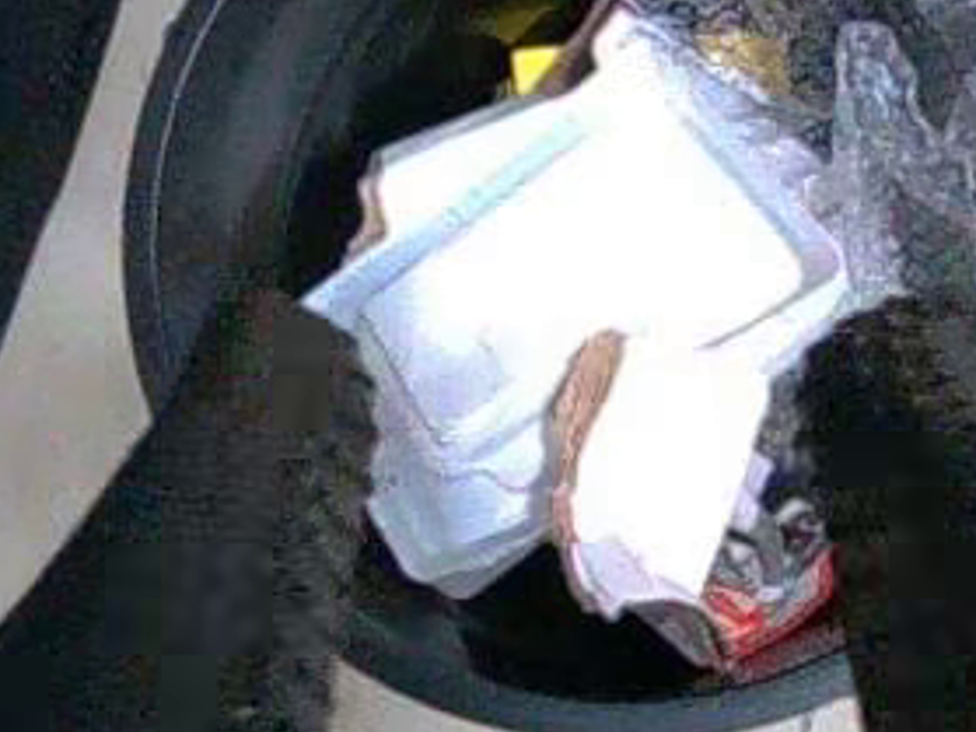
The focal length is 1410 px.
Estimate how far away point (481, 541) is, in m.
0.39
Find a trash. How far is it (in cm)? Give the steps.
Location: (655, 422)
Opposite edges: (617, 616), (671, 348)
Size in pixels = √((671 − 617)² + (616 − 348)²) = 273 px
Real size ≈ 7.2 cm
Distance = focal length × real size / size in pixels = 1410 × 7.2 / 273 = 37.2 cm
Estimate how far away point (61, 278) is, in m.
0.63
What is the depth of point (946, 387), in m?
0.09
